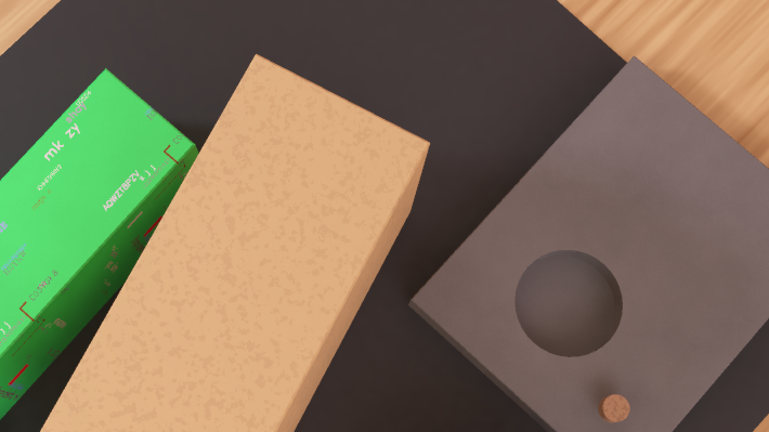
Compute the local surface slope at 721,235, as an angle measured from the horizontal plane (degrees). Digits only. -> 0
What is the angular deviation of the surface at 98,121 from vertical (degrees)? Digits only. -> 90
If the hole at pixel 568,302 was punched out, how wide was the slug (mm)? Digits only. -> 50
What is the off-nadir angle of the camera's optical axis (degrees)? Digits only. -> 11
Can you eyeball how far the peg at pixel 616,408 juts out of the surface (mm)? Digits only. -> 10
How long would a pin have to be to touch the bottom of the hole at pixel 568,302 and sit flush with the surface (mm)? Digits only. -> 17
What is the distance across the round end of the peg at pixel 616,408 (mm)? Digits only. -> 12
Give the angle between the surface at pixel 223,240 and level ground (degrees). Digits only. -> 0
